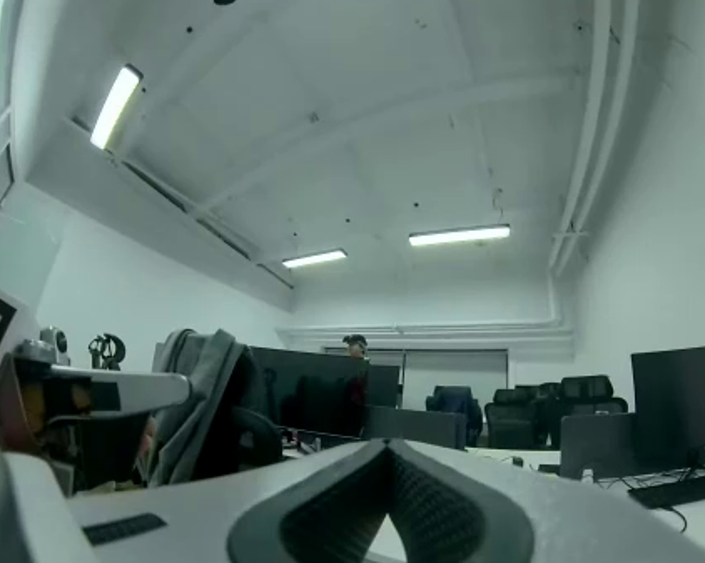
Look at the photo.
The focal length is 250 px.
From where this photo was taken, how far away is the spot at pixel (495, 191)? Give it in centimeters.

Around 264.5 cm

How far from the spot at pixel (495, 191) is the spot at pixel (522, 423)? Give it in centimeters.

Around 263.0 cm

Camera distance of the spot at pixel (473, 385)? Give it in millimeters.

Around 3432 mm

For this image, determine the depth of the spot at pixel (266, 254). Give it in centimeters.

Around 494.0 cm

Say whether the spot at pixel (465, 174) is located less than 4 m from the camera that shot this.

Yep

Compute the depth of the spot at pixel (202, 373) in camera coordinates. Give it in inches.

Around 18.1 in

